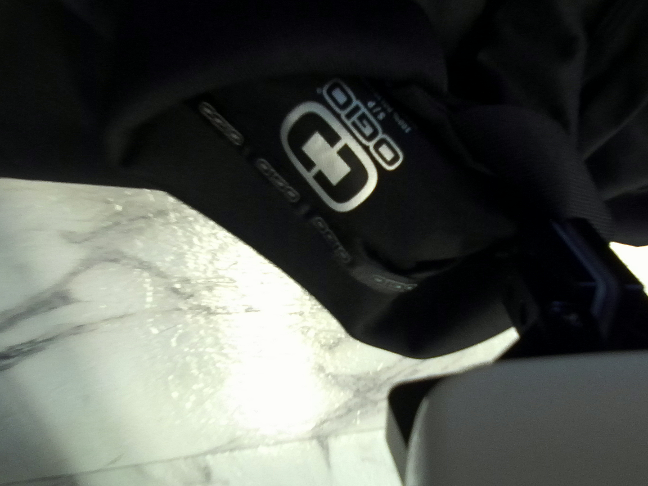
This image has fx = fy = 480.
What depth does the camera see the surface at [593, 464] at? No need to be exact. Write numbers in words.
Fifty-nine millimetres
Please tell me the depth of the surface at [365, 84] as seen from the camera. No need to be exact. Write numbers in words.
One hundred fifty-nine millimetres
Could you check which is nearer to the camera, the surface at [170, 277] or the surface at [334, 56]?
The surface at [334, 56]
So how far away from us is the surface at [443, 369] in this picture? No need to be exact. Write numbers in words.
Two hundred seventy-eight millimetres
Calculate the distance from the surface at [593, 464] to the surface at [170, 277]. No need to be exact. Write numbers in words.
Two hundred thirty-five millimetres
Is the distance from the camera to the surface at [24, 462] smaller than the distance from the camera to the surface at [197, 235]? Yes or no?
No
